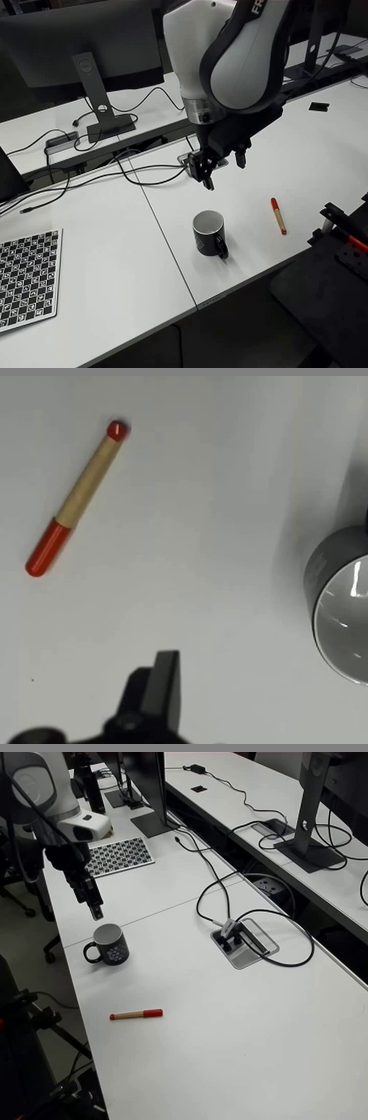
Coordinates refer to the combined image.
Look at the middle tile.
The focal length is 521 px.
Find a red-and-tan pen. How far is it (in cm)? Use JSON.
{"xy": [77, 500], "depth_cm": 38.4}
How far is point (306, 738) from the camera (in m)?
0.43
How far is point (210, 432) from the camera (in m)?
0.37
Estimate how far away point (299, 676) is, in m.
0.42
